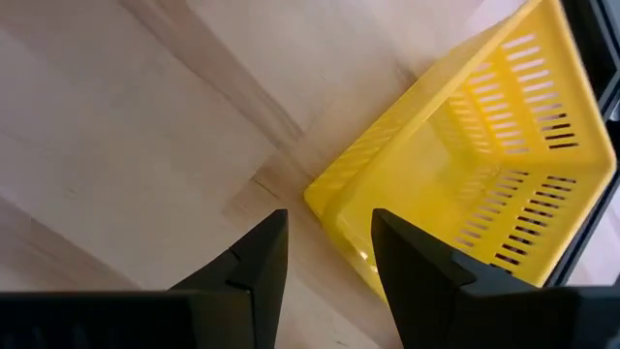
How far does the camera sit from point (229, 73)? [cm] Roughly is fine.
about 14 cm
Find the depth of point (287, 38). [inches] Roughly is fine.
about 6 in
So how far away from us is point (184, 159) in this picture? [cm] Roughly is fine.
about 14 cm
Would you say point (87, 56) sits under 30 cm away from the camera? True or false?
true
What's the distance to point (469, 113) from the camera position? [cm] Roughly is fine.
about 20 cm
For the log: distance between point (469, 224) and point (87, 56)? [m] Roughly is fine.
about 0.22 m
